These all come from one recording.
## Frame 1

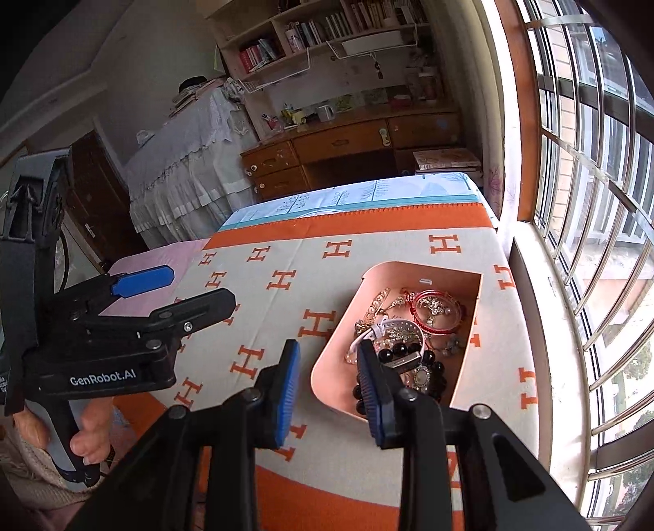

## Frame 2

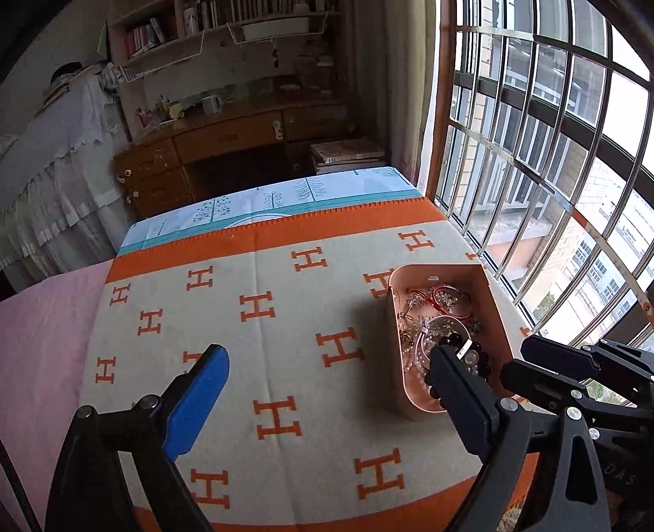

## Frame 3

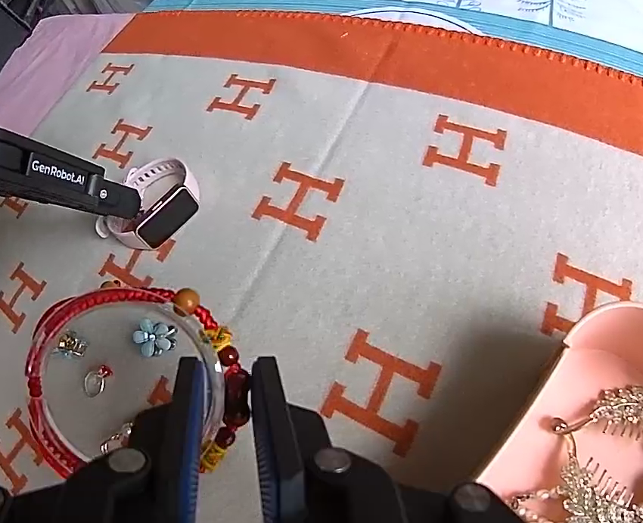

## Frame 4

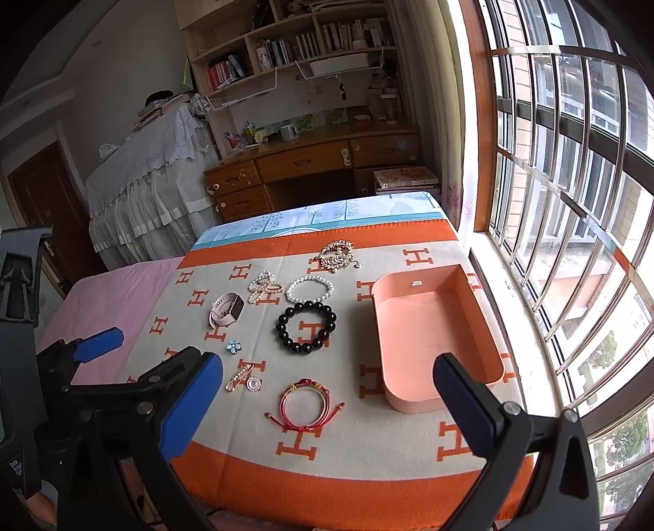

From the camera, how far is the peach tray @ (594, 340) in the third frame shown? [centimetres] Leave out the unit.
17.0

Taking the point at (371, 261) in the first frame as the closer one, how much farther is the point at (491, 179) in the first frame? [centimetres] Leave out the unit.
22.8

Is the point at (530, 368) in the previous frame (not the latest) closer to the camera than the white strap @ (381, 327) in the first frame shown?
Yes.

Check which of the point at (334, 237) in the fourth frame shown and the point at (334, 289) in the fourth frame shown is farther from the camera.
point at (334, 237) in the fourth frame shown

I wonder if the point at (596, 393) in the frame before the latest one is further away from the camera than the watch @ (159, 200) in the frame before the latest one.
No.

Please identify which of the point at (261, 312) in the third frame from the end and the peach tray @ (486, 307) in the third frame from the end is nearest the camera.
peach tray @ (486, 307) in the third frame from the end

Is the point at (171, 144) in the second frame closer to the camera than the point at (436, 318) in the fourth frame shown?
No.

